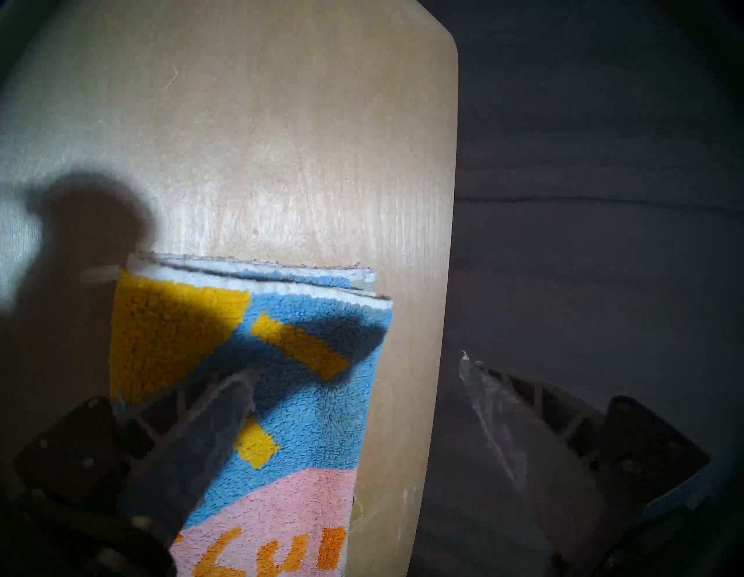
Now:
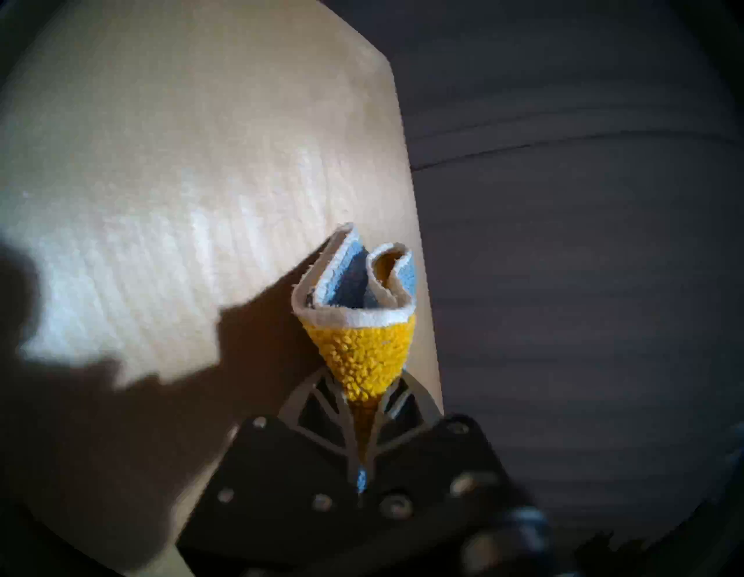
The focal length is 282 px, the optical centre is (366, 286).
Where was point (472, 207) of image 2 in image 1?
[551, 258]
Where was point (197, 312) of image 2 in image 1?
out of view
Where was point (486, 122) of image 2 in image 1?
[589, 164]
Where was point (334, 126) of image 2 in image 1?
[300, 68]
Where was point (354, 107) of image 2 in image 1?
[359, 61]
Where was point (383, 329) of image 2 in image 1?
moved
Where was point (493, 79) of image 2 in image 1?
[605, 117]
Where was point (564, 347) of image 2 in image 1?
hidden
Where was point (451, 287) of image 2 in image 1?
[503, 344]
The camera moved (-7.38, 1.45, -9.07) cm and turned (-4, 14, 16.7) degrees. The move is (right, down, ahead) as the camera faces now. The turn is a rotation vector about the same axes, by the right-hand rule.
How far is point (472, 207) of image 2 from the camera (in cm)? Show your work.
Same point in image 1: (551, 258)
Lens distortion: too large to triangulate
Depth ~ 83.2 cm
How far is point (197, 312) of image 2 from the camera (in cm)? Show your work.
Same point in image 1: out of view, so can't triangulate
Depth ~ 10.7 cm
